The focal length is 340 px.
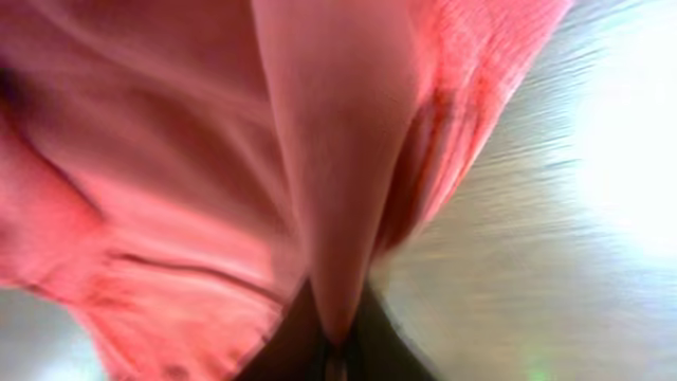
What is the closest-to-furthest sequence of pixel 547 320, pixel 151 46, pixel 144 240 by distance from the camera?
pixel 151 46 → pixel 547 320 → pixel 144 240

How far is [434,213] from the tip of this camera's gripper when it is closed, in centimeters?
5.0

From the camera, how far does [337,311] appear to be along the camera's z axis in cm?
6.9

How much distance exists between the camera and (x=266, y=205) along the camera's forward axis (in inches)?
5.22

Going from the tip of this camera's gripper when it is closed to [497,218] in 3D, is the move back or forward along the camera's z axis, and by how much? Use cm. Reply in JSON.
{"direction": "forward", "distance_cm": 2.1}

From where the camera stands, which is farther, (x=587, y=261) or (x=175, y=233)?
(x=175, y=233)

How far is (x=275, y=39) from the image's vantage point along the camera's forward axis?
0.092m

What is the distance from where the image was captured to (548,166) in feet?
0.328

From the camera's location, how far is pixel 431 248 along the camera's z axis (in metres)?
0.132

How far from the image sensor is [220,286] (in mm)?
173

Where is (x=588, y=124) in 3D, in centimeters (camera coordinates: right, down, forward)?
(6.7, -1.7, 9.0)

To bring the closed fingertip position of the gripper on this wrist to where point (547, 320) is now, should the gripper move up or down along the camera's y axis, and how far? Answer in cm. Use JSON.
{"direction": "down", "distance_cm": 2.1}

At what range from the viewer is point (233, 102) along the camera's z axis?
0.108 metres

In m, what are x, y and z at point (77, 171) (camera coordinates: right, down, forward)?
(-0.110, -0.008, 0.145)

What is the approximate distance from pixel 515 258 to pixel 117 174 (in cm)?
15.9

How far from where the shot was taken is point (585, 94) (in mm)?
85

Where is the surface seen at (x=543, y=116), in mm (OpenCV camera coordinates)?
(55, -19, 91)

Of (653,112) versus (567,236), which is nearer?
(653,112)

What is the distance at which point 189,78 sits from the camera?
106 mm

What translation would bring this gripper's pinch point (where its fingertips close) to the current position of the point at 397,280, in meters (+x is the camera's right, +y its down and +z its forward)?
(0.027, 0.005, 0.054)

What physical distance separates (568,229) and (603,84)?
50 mm

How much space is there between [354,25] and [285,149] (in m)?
0.044

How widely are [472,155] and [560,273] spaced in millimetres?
63

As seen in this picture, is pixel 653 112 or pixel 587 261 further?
pixel 587 261

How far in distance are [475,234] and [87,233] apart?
18.3 centimetres

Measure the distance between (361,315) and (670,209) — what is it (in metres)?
0.100

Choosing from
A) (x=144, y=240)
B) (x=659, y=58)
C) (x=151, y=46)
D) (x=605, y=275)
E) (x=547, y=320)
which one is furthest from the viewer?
(x=144, y=240)
